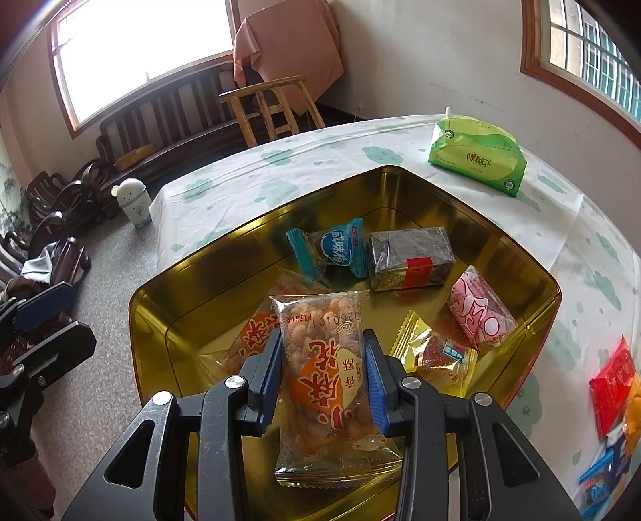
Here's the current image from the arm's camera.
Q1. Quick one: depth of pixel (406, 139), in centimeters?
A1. 35.1 cm

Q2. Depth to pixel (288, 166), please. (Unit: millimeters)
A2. 310 mm

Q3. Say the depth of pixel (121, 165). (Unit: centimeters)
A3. 146.8 cm

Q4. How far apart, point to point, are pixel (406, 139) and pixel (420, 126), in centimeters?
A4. 9.7 cm

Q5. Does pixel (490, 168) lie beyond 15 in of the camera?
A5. no

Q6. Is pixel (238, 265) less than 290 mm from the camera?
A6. yes

